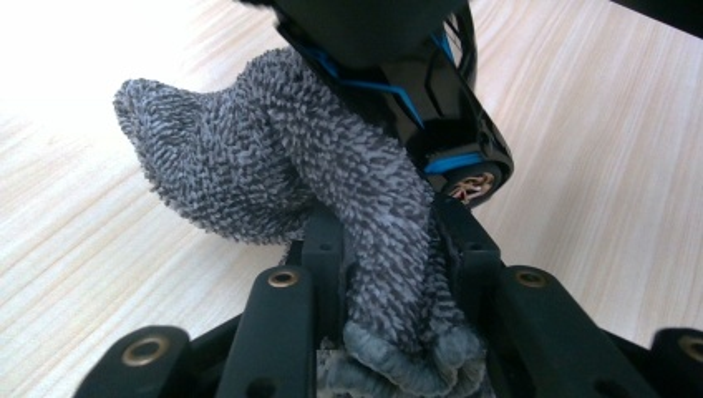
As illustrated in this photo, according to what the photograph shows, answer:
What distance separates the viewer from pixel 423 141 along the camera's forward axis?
83mm

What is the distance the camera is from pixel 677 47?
0.30 m

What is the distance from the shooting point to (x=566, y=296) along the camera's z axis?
0.216 feet

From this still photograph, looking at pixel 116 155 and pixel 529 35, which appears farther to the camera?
pixel 529 35

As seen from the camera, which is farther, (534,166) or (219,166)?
(534,166)

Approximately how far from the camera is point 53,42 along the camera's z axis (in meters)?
0.24

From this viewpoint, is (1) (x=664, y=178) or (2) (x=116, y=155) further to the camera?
(1) (x=664, y=178)

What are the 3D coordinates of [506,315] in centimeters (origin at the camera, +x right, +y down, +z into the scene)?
(2.8, 2.1, 6.5)

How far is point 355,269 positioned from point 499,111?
0.689ft

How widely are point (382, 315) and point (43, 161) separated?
0.22 meters

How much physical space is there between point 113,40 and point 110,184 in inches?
4.57

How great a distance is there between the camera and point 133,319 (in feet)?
0.54

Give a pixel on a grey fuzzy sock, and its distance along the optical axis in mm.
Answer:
[274,174], 92 mm

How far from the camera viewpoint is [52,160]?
19.7 cm

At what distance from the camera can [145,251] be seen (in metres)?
0.18

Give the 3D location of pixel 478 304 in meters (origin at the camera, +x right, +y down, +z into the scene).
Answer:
(0.027, 0.022, 0.076)

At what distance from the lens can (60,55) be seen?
232 mm

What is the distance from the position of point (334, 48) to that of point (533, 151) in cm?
20.9
